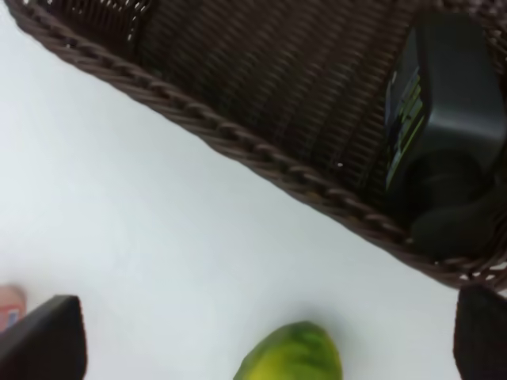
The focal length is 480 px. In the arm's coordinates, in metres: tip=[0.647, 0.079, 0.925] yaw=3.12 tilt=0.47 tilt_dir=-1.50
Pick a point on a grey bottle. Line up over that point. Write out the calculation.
Grey bottle: at (444, 103)
Where the gripper would land: (272, 263)
Gap right in the image: about 0.074 m
Gap up in the image: about 0.076 m
Image right, in the arm's axes = (cos(yaw), sin(yaw)) = (cos(3.12), sin(3.12)) = (-1.000, 0.022)
Image up, in the arm's axes = (-sin(yaw), cos(yaw)) = (-0.022, -1.000)
Move = gap right * image right + gap up * image up = 0.074 * (-1.000, 0.022) + 0.076 * (-0.022, -1.000) = (-0.076, -0.074) m
Target = tip + move = (0.647, 0.079) + (-0.076, -0.074) = (0.571, 0.005) m
Distance to move = sqrt((-0.076)^2 + (-0.074)^2) = 0.106 m
Already lined up (within 0.02 m)? 0.106 >= 0.02, so no
